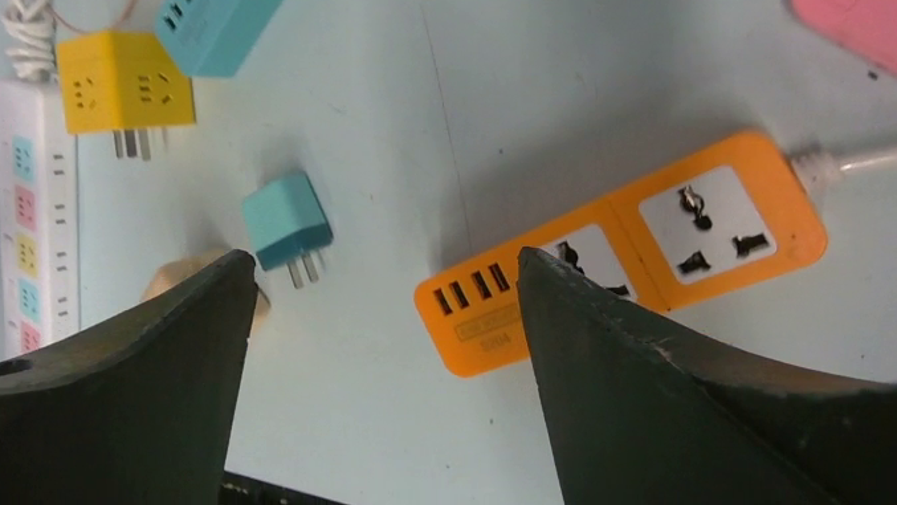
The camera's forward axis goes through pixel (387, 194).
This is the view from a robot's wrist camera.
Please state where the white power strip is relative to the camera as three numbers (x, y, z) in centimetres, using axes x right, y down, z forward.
(-27.9, -1.0, 45.2)

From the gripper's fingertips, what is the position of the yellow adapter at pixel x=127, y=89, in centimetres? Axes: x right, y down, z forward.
(-15.4, -8.0, 18.8)

